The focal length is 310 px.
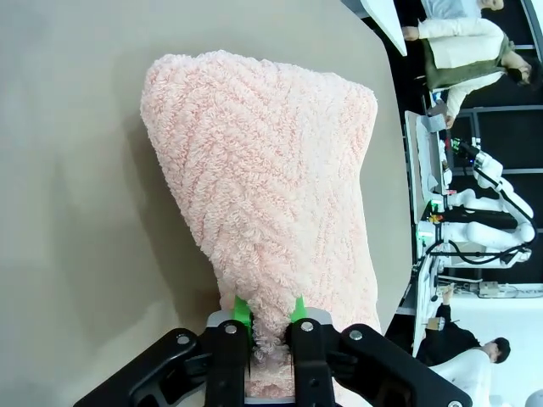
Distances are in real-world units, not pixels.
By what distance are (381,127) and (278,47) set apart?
319 millimetres

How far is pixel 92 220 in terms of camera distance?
12.0 cm

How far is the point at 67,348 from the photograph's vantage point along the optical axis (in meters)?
0.104

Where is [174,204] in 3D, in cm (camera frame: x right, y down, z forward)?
(-5.1, -0.2, 15.9)

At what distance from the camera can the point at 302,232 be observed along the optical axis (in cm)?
13.8

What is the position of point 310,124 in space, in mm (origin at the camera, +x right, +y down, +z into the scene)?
(19, -41, 147)

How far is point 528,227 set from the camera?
137.9 cm

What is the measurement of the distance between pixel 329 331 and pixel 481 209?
95.53 inches

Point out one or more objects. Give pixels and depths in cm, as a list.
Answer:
- towel [271, 195]: 12.6 cm

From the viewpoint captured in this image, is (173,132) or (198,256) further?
(198,256)

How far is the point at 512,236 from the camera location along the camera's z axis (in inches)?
55.16

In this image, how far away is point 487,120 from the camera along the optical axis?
326.7 cm

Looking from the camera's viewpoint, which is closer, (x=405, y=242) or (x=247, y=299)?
(x=247, y=299)

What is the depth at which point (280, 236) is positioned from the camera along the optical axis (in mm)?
126

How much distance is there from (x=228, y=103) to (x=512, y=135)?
173.80 inches

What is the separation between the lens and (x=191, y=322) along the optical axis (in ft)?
0.540

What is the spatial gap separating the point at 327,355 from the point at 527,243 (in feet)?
6.577

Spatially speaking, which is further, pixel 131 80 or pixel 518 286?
pixel 518 286
